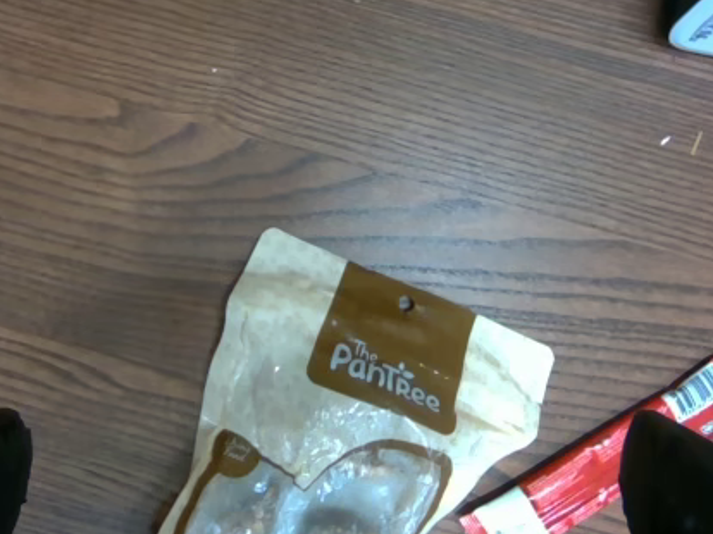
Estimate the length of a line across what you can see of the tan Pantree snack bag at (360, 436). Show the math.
True size ~ 13.6 cm
Edges: (205, 388), (481, 474)
Size in pixels = sqrt((481 - 205)**2 + (474 - 388)**2) = 289 px
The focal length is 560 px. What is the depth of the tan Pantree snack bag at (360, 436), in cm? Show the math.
Depth = focal length * true size / size in pixels = 560 * 13.6 / 289 = 26.4 cm
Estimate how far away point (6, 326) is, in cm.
27.3
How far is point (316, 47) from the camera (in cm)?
28.9
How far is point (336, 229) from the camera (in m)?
0.28
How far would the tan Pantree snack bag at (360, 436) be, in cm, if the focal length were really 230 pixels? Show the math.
Depth = focal length * true size / size in pixels = 230 * 13.6 / 289 = 10.8 cm
